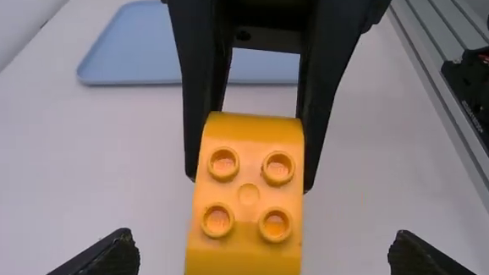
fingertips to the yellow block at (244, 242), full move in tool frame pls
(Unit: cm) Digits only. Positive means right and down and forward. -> [-0.5, -0.6, -0.4]
